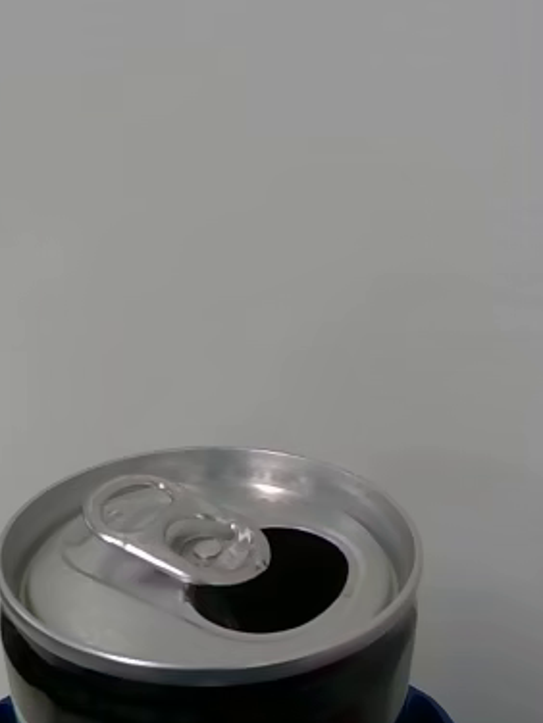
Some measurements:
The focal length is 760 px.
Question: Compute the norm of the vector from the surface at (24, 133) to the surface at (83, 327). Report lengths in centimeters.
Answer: 5.7 centimeters

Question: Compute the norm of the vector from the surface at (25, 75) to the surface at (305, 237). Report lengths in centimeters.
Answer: 9.6 centimeters

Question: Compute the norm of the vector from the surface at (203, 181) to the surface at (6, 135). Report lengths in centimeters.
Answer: 7.3 centimeters

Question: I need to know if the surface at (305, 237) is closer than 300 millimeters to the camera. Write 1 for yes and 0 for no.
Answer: 1

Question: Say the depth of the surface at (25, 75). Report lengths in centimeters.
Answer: 21.1 centimeters

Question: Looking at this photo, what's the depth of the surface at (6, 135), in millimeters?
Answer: 222 millimeters

